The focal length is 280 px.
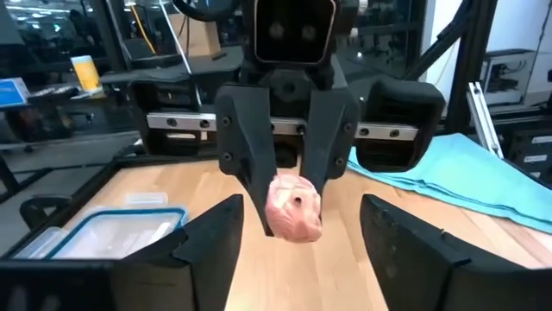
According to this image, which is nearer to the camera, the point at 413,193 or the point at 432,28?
the point at 413,193

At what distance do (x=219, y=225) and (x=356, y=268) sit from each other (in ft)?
0.91

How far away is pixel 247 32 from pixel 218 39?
3.762 feet

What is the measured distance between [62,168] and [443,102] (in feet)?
10.92

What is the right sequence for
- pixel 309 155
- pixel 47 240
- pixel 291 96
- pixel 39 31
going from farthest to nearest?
pixel 39 31
pixel 47 240
pixel 291 96
pixel 309 155

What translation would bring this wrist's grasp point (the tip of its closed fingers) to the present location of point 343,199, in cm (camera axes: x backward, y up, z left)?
(-32.0, -4.4, -9.0)

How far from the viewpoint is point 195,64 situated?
0.94 m

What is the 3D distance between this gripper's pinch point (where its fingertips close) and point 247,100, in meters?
0.07

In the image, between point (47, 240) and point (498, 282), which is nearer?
point (498, 282)

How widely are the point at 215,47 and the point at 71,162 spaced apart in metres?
2.48

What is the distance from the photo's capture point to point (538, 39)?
2574 mm

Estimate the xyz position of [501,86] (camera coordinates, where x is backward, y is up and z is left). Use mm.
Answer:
(-2790, 721, -2252)

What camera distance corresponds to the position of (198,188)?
1.633 feet

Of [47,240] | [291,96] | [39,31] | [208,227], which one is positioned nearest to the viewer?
[208,227]

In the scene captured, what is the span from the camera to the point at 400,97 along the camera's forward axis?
0.545 feet

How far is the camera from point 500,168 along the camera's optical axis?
43.7 cm

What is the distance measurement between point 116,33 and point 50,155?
2854 millimetres

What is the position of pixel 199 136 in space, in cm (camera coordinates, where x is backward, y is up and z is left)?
(-18.9, 1.4, 5.4)

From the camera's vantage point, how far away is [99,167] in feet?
8.64

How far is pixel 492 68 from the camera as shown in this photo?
107.80 inches

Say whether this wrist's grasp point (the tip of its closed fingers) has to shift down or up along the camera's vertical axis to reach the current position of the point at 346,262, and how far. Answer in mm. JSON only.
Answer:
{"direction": "down", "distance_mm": 101}

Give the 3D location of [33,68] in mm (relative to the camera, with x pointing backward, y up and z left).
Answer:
(-2919, 944, 2593)

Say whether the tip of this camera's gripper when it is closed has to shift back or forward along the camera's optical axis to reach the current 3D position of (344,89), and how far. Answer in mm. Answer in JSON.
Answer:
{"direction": "forward", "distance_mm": 49}

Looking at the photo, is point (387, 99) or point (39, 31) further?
point (39, 31)

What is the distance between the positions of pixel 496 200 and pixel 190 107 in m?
0.41

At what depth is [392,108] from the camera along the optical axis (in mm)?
177

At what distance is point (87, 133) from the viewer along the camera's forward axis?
3.32 m
